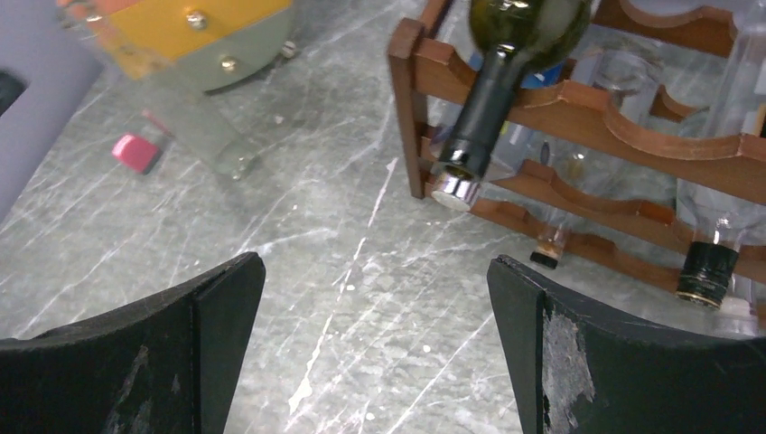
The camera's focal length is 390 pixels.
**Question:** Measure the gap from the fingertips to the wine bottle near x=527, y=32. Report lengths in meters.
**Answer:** 0.17

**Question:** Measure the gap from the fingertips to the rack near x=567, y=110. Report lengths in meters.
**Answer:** 0.16

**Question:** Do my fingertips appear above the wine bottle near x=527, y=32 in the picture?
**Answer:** no

